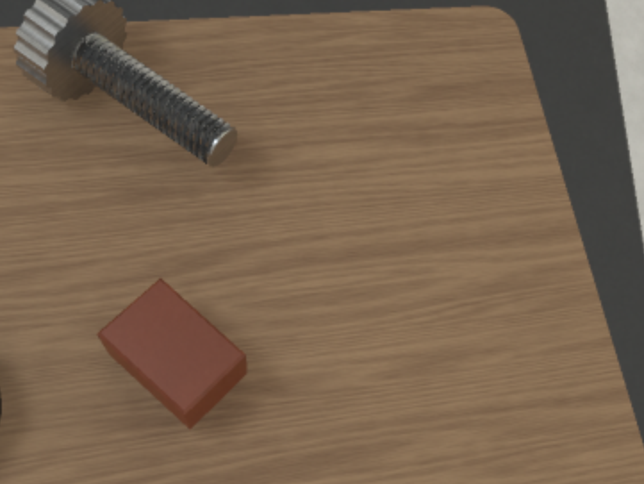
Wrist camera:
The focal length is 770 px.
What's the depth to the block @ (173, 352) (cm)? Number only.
29.0
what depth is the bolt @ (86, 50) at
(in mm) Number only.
338
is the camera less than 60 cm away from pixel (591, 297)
yep
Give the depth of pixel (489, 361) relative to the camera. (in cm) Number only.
32.6
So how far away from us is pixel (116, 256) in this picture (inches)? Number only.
13.2
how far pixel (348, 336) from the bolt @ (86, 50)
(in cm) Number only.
16.0
